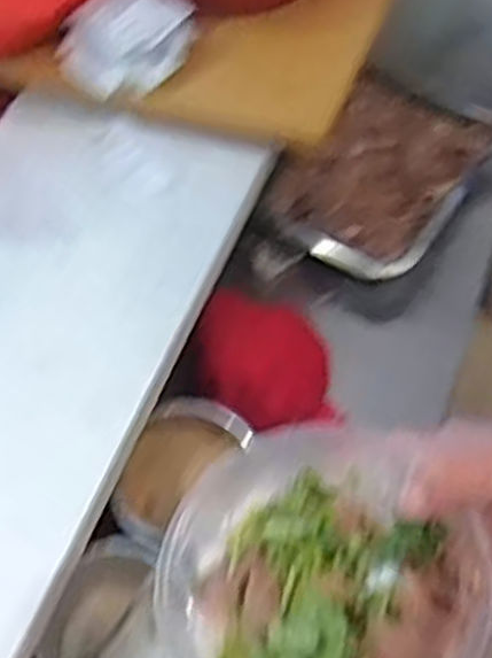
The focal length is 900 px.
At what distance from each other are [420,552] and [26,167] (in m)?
0.488

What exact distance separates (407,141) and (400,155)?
1.6 centimetres

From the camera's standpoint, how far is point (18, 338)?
2.352 ft

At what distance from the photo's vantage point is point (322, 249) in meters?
0.837

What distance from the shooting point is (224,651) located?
392mm

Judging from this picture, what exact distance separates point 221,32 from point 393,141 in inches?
8.72

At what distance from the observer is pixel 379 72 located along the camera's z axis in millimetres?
930

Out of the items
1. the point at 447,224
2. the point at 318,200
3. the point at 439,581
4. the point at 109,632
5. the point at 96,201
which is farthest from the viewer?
the point at 318,200

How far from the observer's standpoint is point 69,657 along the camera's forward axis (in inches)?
25.93

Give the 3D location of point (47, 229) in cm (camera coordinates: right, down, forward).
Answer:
(-16.3, -8.2, 73.3)

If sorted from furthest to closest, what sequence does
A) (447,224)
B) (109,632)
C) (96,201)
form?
(447,224)
(96,201)
(109,632)

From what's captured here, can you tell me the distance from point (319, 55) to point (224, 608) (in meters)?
0.579

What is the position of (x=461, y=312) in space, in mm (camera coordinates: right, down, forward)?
(275, -20, 1180)

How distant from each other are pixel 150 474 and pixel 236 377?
0.348 feet

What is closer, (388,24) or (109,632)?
(109,632)

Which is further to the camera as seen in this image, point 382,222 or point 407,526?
point 382,222

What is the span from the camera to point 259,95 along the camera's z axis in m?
0.821

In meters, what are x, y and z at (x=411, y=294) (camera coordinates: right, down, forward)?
(0.156, -0.032, 0.872)

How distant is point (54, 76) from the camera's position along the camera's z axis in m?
0.787

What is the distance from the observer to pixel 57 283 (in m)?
0.718

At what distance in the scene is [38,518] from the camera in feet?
2.259

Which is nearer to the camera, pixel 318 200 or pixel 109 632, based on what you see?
pixel 109 632

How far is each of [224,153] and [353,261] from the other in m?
0.156
